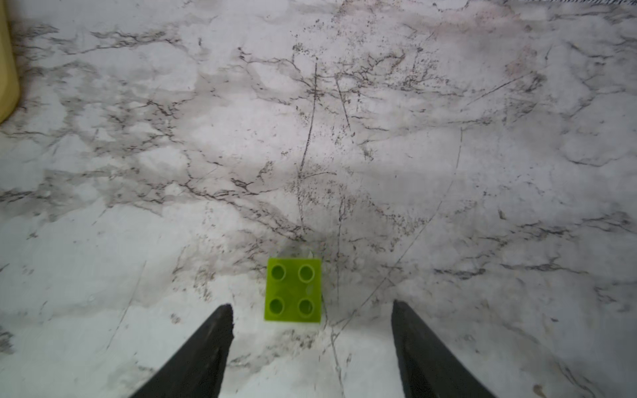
[request] What depth would a depth sensor at the camera report for the lime lego brick @ 293,282 in cm?
[reply] 12.5
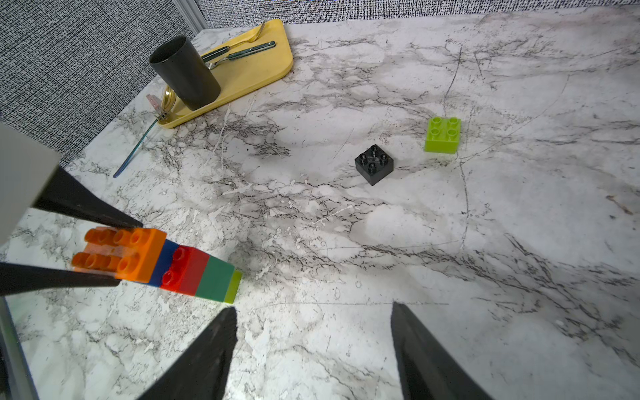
[request] What depth would a depth sensor at the camera report for the black lego brick @ 374,163 in cm?
[reply] 25.4
